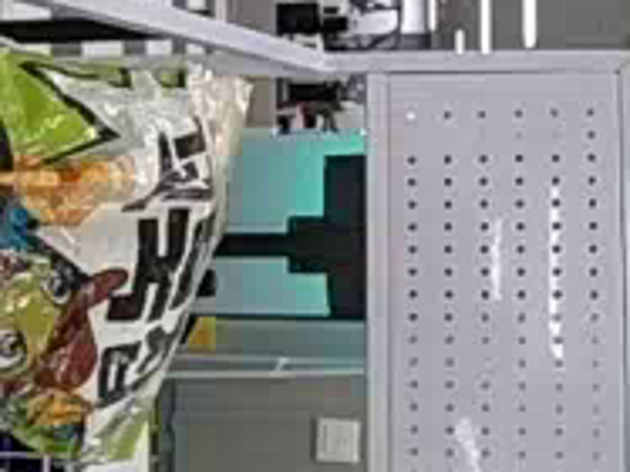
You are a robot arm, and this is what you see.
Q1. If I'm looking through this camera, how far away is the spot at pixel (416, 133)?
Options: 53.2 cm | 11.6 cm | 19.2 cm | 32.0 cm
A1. 53.2 cm

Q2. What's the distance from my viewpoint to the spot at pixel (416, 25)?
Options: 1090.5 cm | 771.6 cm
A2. 771.6 cm

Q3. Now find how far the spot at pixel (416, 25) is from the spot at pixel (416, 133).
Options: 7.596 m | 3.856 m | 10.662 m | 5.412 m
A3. 7.596 m

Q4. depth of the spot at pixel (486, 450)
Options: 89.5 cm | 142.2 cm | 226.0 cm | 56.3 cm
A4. 56.3 cm

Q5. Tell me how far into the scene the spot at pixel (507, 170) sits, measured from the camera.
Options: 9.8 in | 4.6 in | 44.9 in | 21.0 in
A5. 21.0 in

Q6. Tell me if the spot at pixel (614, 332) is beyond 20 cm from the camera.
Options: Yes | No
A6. Yes

